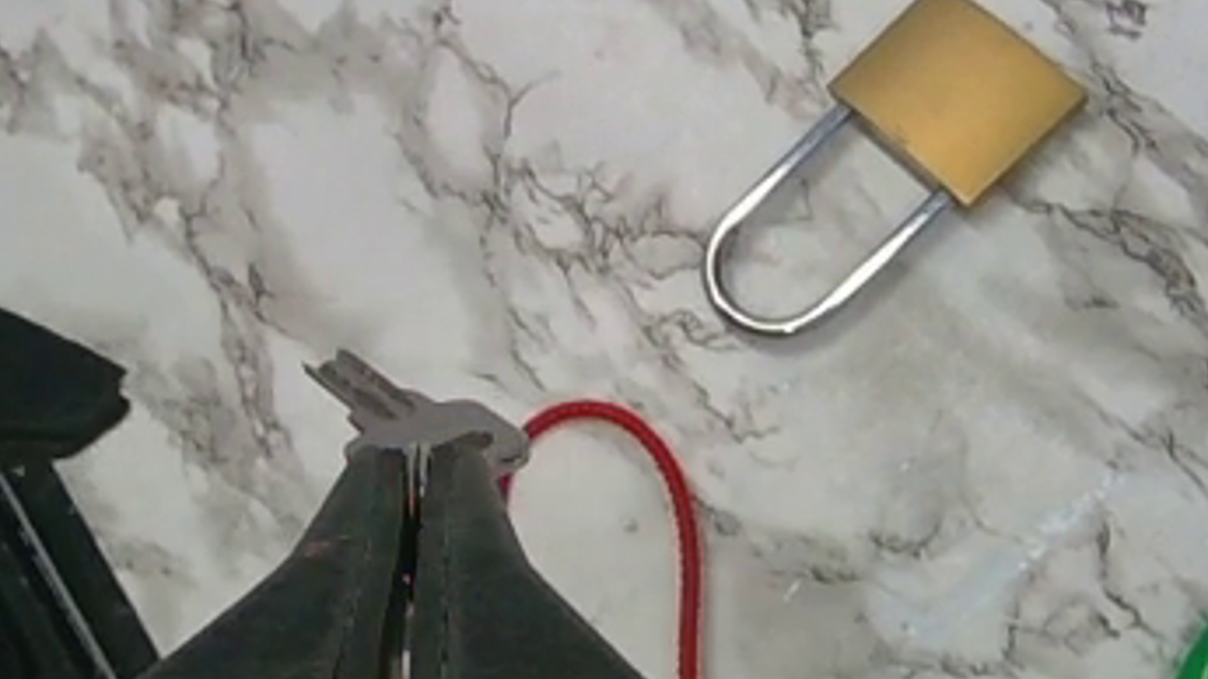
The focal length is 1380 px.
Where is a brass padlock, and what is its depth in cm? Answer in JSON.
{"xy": [950, 89], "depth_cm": 38.8}
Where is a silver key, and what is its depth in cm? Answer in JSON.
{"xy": [390, 414], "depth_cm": 16.3}
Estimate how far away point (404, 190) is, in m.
0.472
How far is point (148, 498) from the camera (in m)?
0.476
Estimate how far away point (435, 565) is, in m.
0.106
